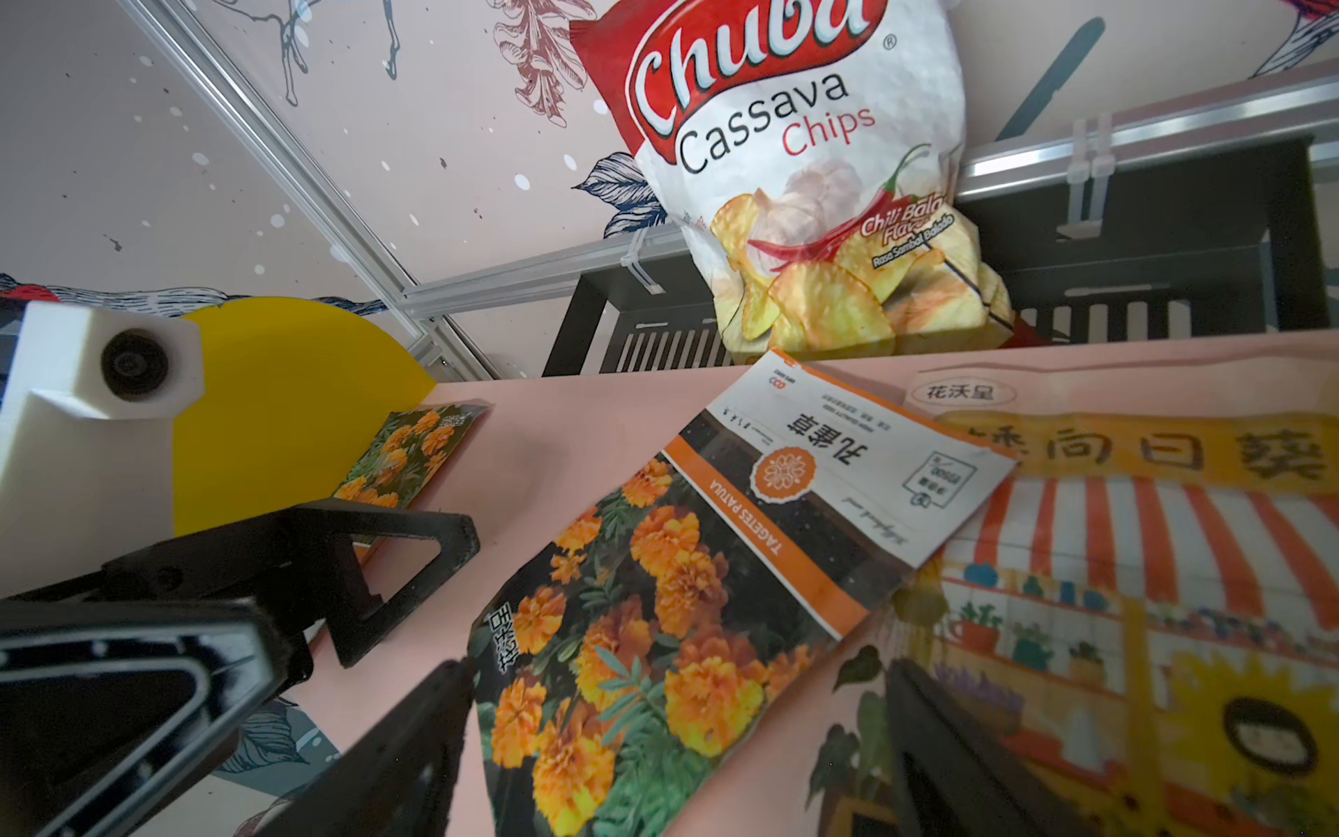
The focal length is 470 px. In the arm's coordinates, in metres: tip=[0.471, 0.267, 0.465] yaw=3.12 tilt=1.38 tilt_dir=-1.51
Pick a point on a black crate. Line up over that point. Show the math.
Black crate: pixel (1160, 275)
Going straight down, the gripper lands at: (737, 754)
Error right in the image ≈ 0.214 m
Error up in the image ≈ 0.171 m
Image right, in the arm's axes = (cos(yaw), sin(yaw)) = (cos(3.12), sin(3.12)) = (-1.000, 0.022)
Image up, in the arm's axes = (-sin(yaw), cos(yaw)) = (-0.022, -1.000)
Move = error right × image right + error up × image up = 0.214 × (-1.000, 0.022) + 0.171 × (-0.022, -1.000) = (-0.218, -0.166) m
Goal = tip + move = (0.471, 0.267) + (-0.218, -0.166) = (0.253, 0.101) m
Length of the move = √((-0.218)² + (-0.166)²) = 0.274 m
Lined up before the move (within 0.02 m)? 0.274 ≥ 0.02, so no
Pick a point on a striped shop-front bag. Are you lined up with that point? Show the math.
Striped shop-front bag: pixel (1160, 580)
Going straight down, the gripper lands at: (737, 754)
Error right in the image ≈ 0.101 m
Error up in the image ≈ 0.017 m
Image right, in the arm's axes = (cos(yaw), sin(yaw)) = (cos(3.12), sin(3.12)) = (-1.000, 0.022)
Image up, in the arm's axes = (-sin(yaw), cos(yaw)) = (-0.022, -1.000)
Move = error right × image right + error up × image up = 0.101 × (-1.000, 0.022) + 0.017 × (-0.022, -1.000) = (-0.101, -0.015) m
Goal = tip + move = (0.471, 0.267) + (-0.101, -0.015) = (0.370, 0.252) m
Length of the move = √((-0.101)² + (-0.015)²) = 0.102 m
Lined up (within 0.02 m)? 0.102 ≥ 0.02, so no
